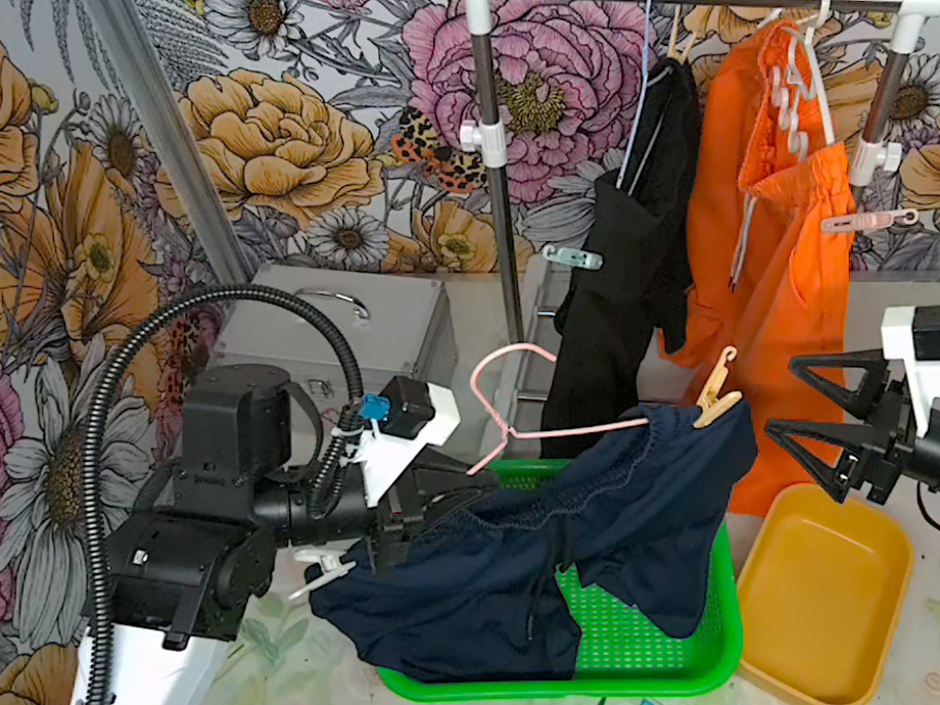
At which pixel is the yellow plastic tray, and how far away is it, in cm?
(826, 574), 93.0 cm
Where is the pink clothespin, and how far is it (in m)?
(834, 223), 0.674 m
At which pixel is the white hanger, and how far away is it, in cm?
(810, 28), 71.4 cm
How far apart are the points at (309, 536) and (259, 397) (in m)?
0.11
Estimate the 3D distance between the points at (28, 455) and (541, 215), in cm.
70.6
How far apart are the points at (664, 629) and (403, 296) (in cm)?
51.7
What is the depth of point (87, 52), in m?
0.90
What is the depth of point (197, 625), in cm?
43.1
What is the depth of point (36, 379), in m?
0.81
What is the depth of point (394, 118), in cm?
105.4
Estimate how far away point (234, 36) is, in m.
0.97
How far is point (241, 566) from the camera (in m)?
0.46
